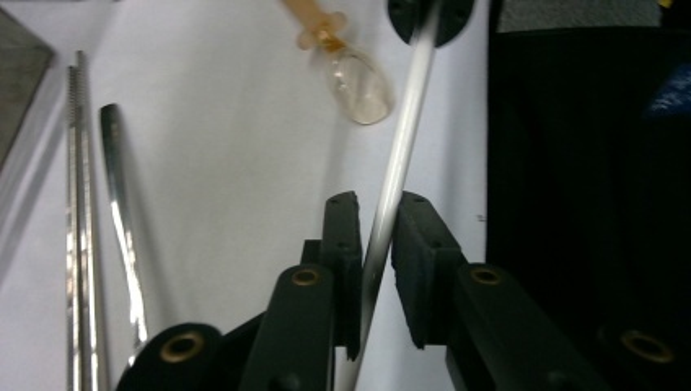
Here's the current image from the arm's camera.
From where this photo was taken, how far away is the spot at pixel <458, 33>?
0.100 m or so.
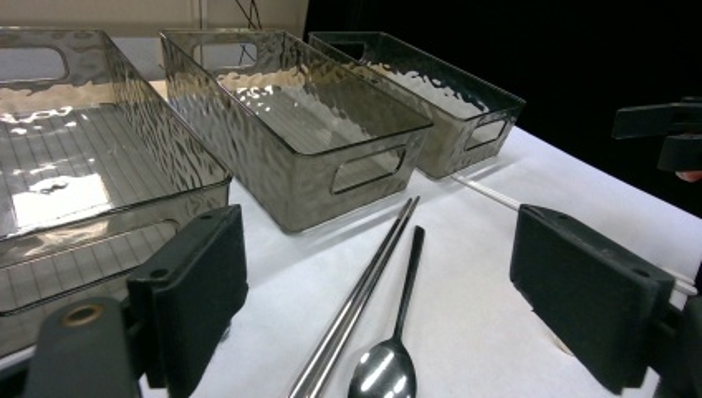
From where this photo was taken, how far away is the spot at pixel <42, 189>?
0.265 m or so.
